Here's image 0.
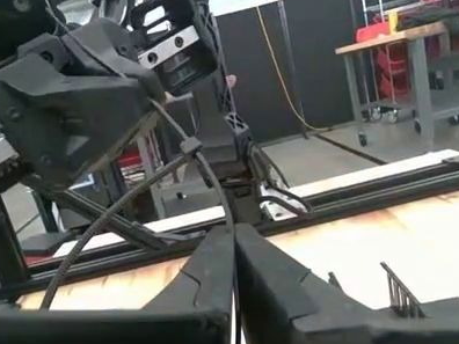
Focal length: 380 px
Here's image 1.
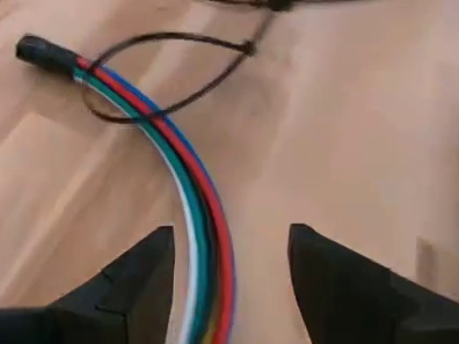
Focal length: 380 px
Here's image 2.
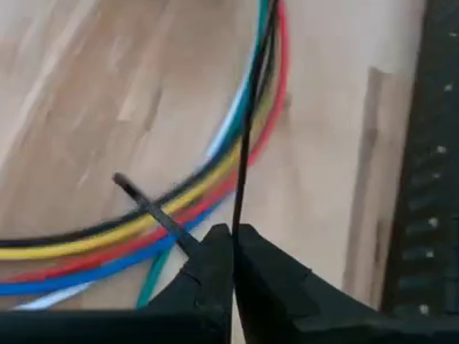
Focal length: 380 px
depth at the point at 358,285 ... 0.20 m
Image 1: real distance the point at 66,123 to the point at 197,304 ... 0.12 m
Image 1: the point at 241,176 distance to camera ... 0.21 m
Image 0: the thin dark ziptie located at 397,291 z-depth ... 0.32 m
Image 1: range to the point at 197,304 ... 0.16 m
